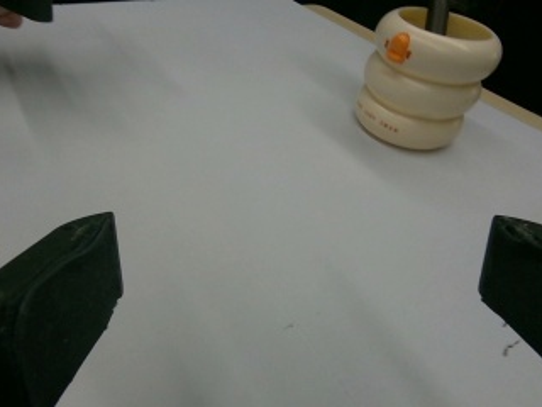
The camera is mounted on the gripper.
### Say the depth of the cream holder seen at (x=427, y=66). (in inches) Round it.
~11 in

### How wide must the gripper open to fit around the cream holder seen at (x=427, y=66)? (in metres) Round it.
~0.10 m

